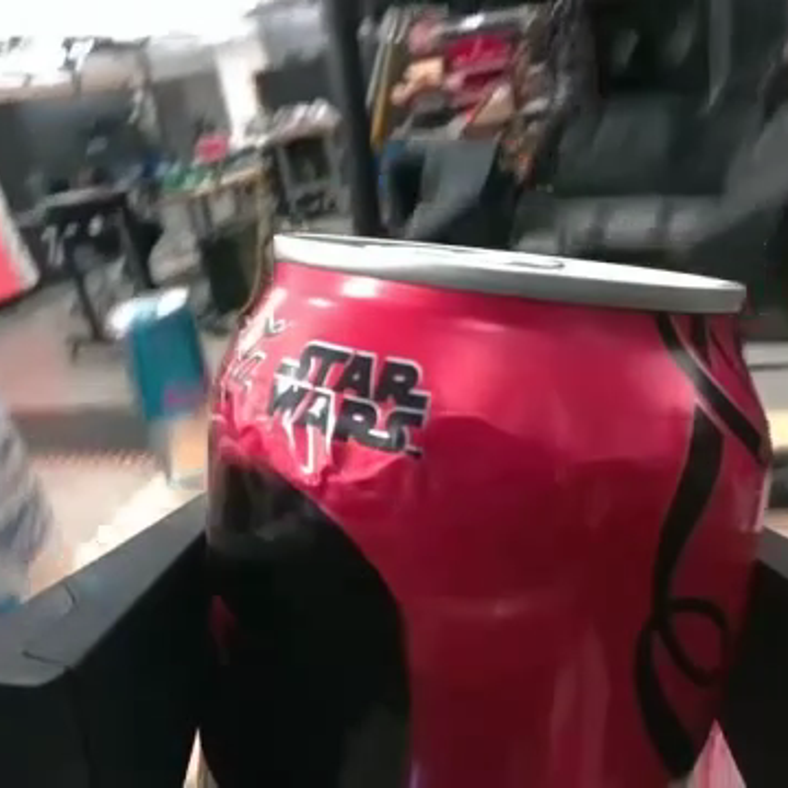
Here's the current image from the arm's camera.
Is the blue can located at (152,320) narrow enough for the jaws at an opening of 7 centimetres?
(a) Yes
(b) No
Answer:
a
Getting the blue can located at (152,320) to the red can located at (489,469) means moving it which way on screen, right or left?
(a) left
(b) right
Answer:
b
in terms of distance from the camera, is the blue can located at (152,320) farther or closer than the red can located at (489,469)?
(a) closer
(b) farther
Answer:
b
